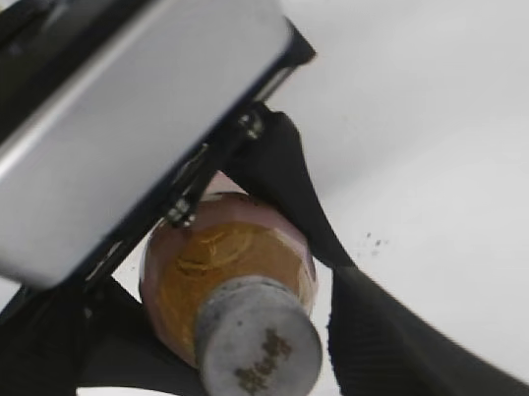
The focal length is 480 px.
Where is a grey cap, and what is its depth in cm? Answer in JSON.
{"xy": [257, 339], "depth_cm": 11.6}
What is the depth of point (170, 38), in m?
0.077
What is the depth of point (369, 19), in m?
0.319
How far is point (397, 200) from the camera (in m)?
0.342
